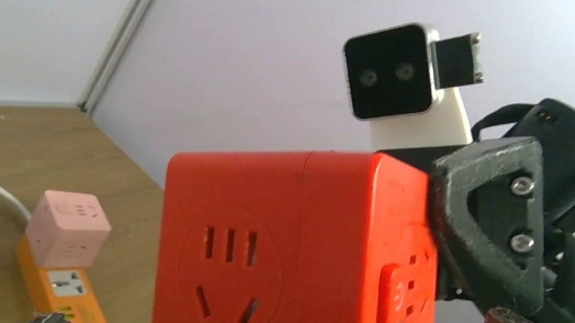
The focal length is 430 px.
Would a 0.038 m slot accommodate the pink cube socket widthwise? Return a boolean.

false

